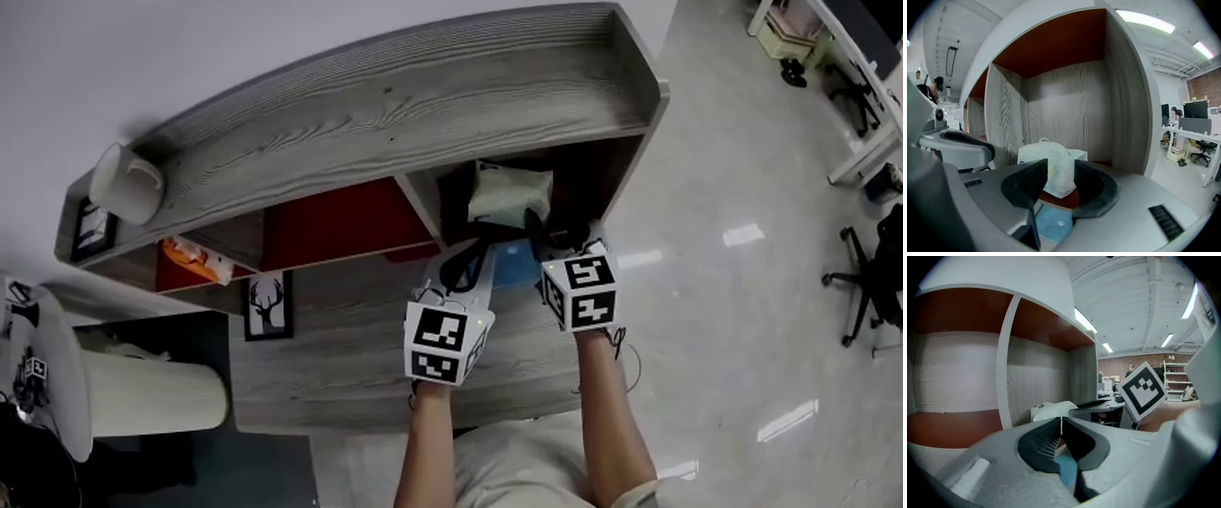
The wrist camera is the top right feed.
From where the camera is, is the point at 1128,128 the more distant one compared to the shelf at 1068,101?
No
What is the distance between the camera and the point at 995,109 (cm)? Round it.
14 cm.
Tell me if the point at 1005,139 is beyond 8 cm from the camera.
Yes
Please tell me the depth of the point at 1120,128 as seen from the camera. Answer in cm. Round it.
Roughly 12 cm.
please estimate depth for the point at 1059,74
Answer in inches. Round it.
It's about 8 in away.
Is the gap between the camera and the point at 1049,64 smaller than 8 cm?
No
